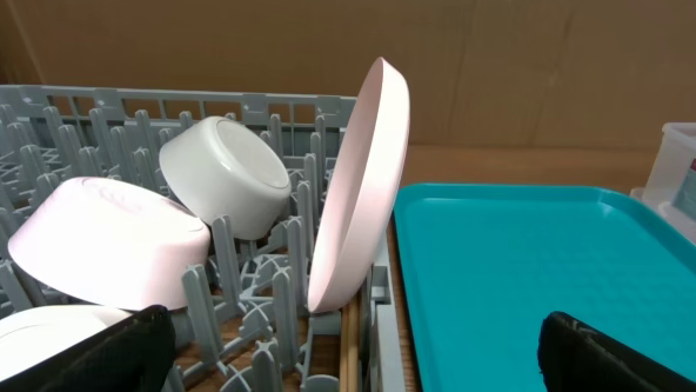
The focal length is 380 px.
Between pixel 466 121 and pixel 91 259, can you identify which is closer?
pixel 91 259

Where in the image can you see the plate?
(363, 180)

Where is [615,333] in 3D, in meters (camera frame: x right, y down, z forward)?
(0.214, 0.110, 0.297)

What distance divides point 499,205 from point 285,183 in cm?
26.9

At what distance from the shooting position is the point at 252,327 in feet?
0.896

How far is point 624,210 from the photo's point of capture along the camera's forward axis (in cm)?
44.9

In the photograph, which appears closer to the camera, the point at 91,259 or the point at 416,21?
the point at 91,259

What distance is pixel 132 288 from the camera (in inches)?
8.80

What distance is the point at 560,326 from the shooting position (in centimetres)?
8.6

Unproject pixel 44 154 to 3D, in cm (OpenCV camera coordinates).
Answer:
(-39.9, -5.4, 50.7)

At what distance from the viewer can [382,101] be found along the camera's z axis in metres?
0.213

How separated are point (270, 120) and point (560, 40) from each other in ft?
1.386

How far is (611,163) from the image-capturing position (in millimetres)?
580

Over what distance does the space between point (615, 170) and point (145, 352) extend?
658 millimetres

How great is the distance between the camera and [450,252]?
381 millimetres

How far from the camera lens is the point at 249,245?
33.5 centimetres

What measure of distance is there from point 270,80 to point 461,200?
0.322m

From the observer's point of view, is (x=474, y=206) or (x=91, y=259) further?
(x=474, y=206)
